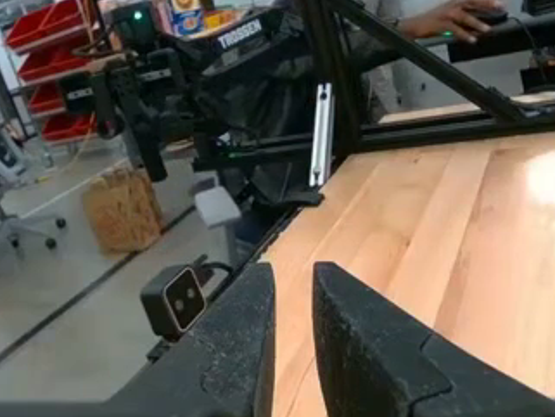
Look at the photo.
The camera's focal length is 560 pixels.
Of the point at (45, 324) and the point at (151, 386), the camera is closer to the point at (151, 386).
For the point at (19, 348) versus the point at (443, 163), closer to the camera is the point at (443, 163).
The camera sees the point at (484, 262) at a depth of 0.46 m.
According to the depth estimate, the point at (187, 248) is 2.85 m from the camera.
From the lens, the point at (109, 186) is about 2.97 m away.
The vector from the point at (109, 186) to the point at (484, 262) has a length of 2.73 m.
